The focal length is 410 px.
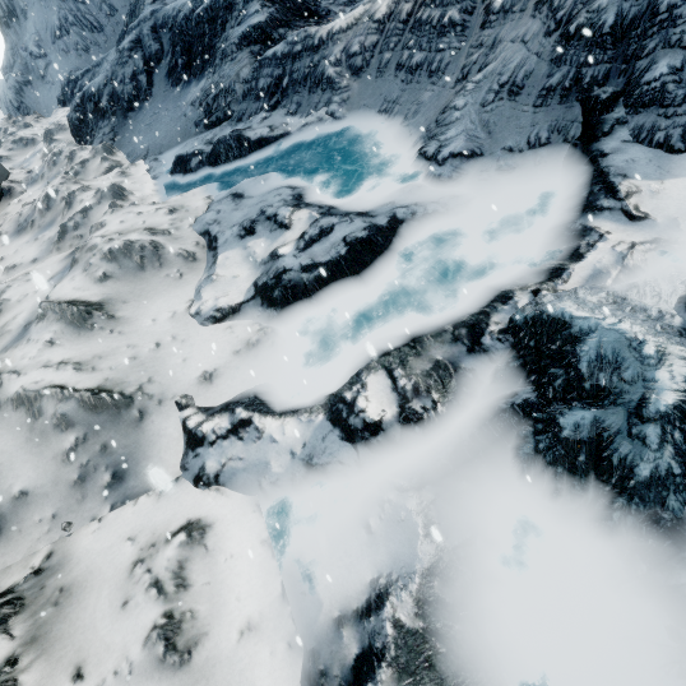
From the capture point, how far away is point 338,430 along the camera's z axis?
4767 millimetres

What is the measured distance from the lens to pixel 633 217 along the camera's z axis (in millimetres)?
4974

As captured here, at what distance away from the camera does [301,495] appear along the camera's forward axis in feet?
15.8

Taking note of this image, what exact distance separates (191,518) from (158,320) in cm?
372

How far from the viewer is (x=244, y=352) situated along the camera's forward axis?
20.5ft

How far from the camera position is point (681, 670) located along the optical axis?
10.3 ft

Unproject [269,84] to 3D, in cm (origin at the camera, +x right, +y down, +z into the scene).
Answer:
(-215, -755, 1135)

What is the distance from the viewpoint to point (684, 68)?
5291 mm

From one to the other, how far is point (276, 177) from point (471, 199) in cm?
492

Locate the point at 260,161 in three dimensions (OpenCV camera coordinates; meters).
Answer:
(-2.19, -4.82, 10.39)

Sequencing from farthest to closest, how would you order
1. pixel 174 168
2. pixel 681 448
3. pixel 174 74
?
pixel 174 74, pixel 174 168, pixel 681 448

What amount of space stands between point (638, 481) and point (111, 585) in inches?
201

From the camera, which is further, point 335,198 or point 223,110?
point 223,110

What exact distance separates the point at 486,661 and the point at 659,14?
7856 mm

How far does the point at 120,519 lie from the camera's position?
5.06m

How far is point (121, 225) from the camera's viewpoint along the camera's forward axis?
360 inches

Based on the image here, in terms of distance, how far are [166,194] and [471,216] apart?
9.53 m

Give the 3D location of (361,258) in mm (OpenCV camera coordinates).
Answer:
(269, -1322, 6252)

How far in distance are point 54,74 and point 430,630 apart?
34.6m

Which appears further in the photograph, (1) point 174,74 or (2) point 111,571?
(1) point 174,74

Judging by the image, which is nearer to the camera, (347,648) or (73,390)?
(347,648)

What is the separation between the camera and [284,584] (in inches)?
170

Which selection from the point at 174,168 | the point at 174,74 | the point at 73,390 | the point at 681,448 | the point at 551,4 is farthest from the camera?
the point at 174,74
